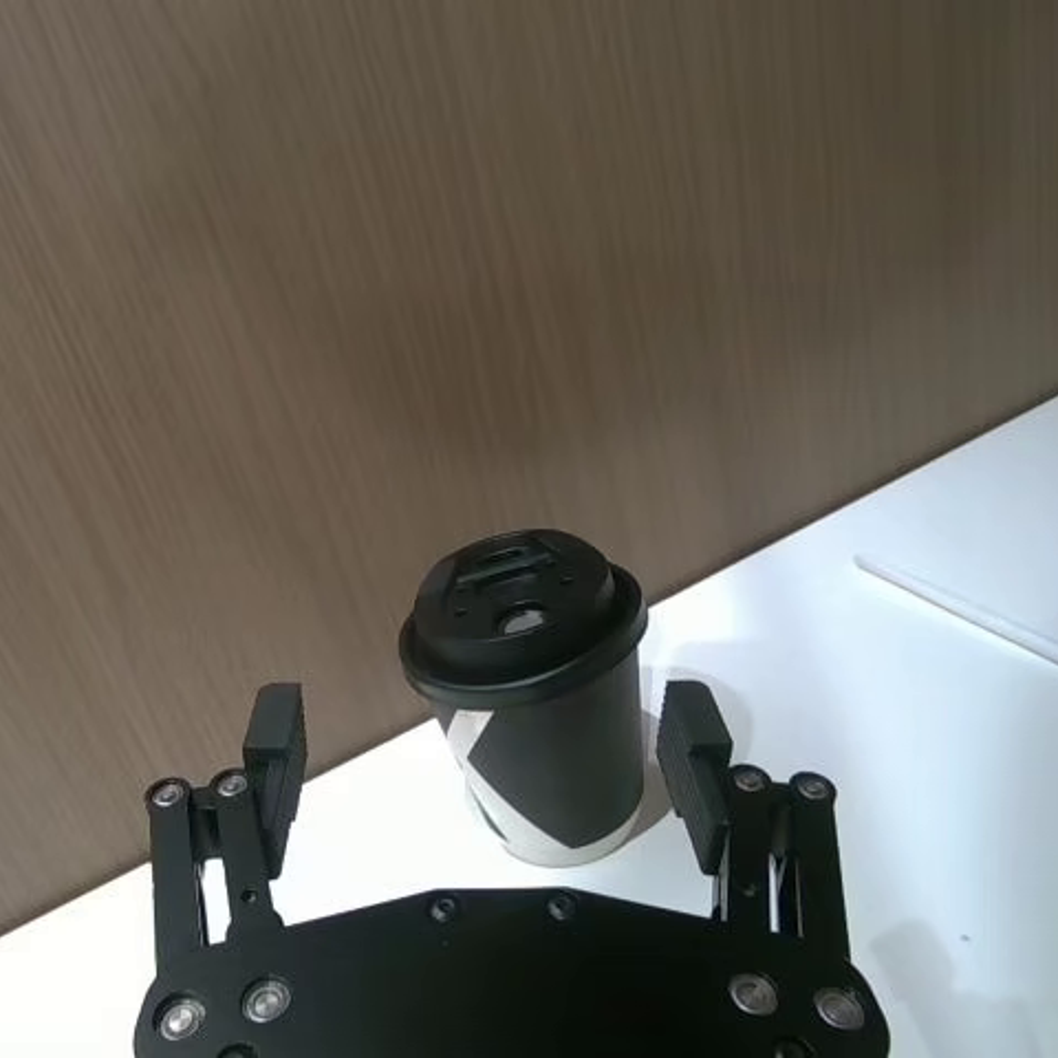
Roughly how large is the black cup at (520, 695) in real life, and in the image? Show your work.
Real size ≈ 12.3 cm
Opposite edges: (519, 856), (523, 532)
Apparent size = √((523 - 519)² + (856 - 532)²) = 324 px
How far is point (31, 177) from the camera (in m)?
0.298
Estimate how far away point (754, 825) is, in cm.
15.0
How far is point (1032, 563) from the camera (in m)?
0.421
